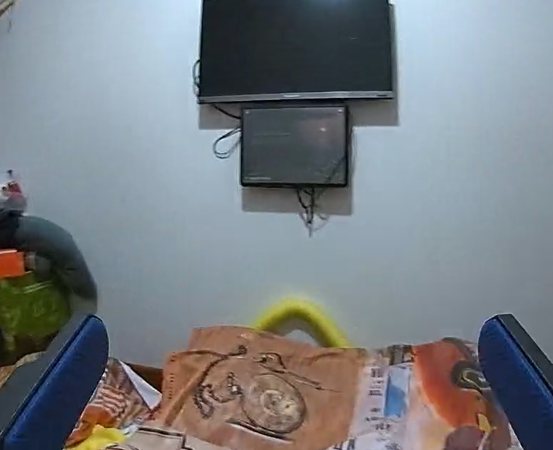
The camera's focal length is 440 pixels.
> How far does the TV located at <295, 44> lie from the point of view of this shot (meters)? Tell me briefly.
It's roughly 1.51 m from the lens.
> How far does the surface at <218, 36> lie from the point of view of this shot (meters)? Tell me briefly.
It's roughly 1.56 m from the lens.
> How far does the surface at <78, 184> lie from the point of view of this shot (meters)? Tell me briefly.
It's roughly 1.83 m from the lens.
